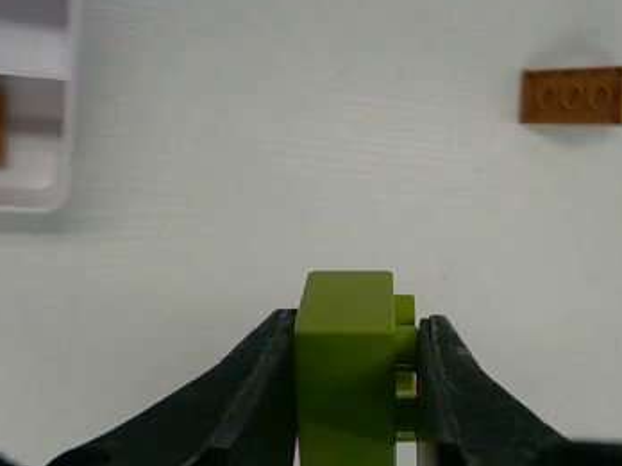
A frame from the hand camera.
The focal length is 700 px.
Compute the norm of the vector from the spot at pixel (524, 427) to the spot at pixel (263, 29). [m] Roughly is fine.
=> 0.30
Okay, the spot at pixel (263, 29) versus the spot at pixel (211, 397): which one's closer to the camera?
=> spot at pixel (211, 397)
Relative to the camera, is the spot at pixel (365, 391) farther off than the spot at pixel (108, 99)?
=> no
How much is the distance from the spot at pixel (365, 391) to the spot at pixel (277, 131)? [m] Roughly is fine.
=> 0.25
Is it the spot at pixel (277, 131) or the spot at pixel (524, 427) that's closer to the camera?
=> spot at pixel (524, 427)
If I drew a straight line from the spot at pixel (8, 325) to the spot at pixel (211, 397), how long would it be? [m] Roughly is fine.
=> 0.27
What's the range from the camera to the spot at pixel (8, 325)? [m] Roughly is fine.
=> 0.33
